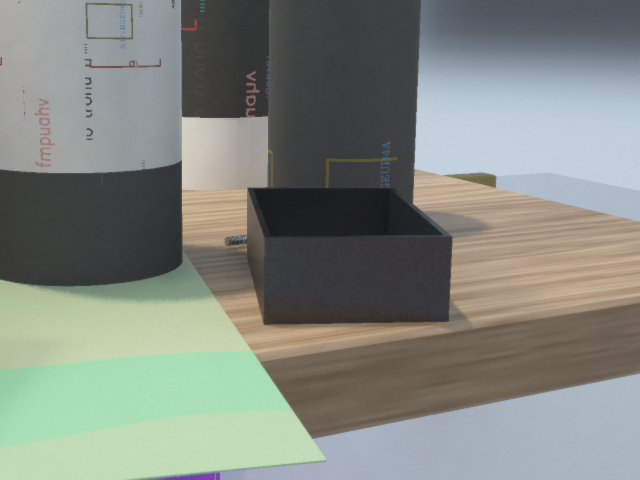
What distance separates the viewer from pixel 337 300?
327mm

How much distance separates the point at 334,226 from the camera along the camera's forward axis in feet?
1.373

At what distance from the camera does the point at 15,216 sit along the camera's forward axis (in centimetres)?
36.3

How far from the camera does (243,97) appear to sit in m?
0.571

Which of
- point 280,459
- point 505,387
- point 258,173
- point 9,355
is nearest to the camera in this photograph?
point 280,459

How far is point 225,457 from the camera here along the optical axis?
0.226 meters

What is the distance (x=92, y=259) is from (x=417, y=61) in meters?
0.179

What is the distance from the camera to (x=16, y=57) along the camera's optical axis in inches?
13.80

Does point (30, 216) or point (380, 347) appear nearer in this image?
point (380, 347)

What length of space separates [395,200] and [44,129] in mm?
136

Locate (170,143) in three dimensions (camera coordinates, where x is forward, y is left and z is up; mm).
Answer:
(380, 54, 35)

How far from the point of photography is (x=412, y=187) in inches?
18.69

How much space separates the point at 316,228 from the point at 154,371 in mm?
150

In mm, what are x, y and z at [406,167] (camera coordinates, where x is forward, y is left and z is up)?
(464, -38, 32)

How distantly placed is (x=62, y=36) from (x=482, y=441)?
6.932 feet

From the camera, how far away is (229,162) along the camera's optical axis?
575mm

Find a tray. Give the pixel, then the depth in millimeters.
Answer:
(346, 263), 325 millimeters

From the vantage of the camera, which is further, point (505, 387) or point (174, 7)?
point (174, 7)
